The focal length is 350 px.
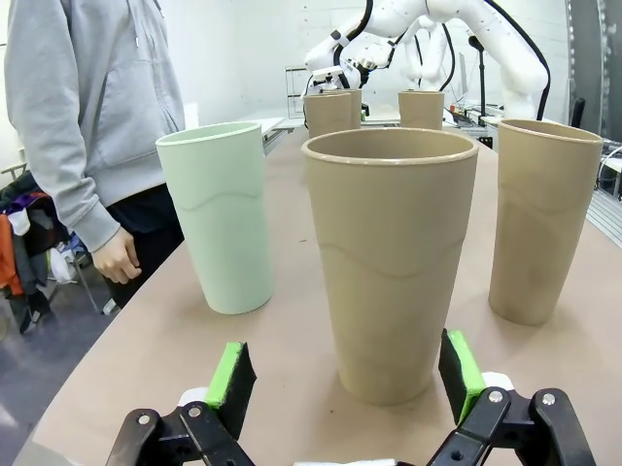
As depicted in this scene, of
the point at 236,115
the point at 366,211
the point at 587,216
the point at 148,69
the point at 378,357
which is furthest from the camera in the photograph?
the point at 236,115

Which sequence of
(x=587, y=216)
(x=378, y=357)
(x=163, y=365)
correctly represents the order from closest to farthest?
(x=378, y=357) < (x=163, y=365) < (x=587, y=216)

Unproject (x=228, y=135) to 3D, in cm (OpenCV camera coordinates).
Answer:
(-6.1, -7.6, 24.3)

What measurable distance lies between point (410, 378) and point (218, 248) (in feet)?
0.59

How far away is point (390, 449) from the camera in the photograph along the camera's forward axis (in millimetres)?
177

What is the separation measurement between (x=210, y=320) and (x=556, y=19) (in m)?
4.66

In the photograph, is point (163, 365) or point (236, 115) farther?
point (236, 115)

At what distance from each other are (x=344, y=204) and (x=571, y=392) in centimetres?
21.0

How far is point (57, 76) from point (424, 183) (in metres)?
0.60

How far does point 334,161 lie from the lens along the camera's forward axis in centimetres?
13.9

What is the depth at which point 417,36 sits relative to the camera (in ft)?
7.93

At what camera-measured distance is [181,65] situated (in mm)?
2085

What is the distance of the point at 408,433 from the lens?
184 mm

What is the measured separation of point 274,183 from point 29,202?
5.124ft

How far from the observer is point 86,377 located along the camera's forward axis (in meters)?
0.24

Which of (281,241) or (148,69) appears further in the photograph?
(148,69)

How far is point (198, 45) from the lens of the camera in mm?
2316

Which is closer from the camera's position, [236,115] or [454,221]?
[454,221]

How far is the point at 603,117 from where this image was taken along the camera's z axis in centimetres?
263.2

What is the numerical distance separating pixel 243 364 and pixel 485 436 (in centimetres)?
8.4

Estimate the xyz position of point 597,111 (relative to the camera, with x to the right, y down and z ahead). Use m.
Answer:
(3.058, -1.391, 2.715)

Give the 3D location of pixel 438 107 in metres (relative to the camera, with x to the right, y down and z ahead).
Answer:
(0.224, -0.237, 0.571)

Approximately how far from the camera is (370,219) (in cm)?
14.5
